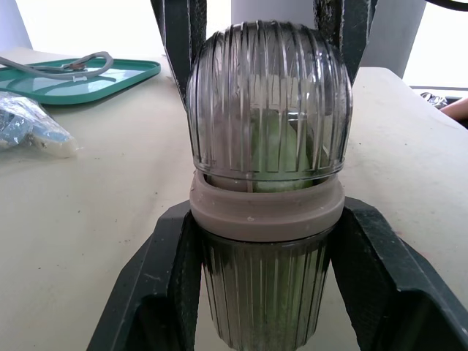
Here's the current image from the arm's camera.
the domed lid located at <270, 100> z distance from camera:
6.2 centimeters
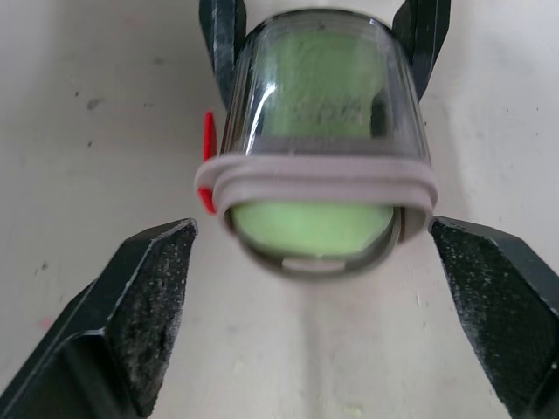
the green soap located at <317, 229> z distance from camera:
9.3 centimeters
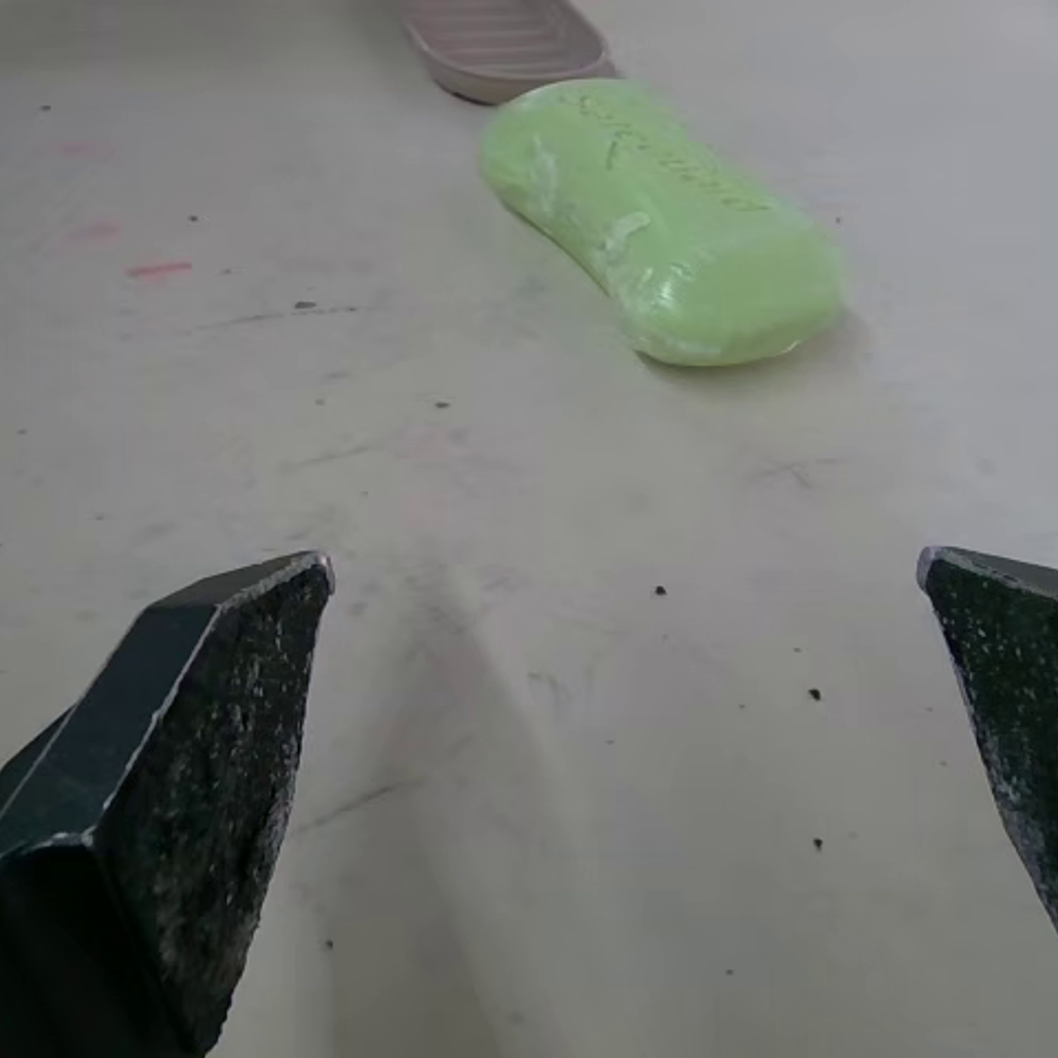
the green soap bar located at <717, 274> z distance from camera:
16.1 centimeters
